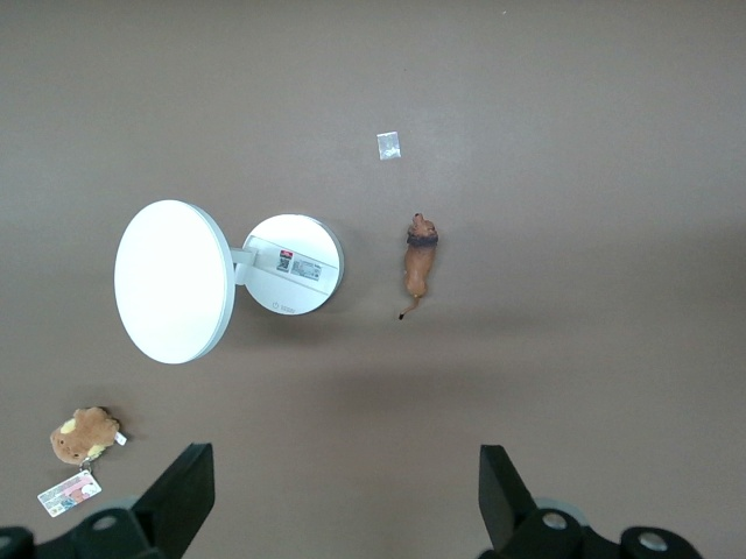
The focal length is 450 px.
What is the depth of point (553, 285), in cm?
53.9
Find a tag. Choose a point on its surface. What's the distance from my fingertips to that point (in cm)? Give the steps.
Where the fingertips would meet: pixel (348, 455), depth ~ 16.4 cm
Tag: pixel (76, 489), depth ~ 61.9 cm
Forward = object depth - fingertip depth = 61.9 - 16.4 = 45.5 cm
Right of the fingertips ~ -40.5 cm
Down from the fingertips ~ 22.2 cm
Distance = sqrt(forward**2 + right**2 + down**2) = sqrt(45.5**2 + (-40.5)**2 + 22.2**2) = 64.8 cm
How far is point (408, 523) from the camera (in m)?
0.59
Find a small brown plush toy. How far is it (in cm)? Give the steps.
Pixel: (84, 436)
Edge pixels: (61, 458), (107, 414)
Size in pixels = sqrt((107 - 61)**2 + (458 - 414)**2) = 64 px
Physical size ~ 8.0 cm
Depth = focal length * physical size / size in pixels = 450 * 8.0 / 64 = 56.2 cm
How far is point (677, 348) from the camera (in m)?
0.54
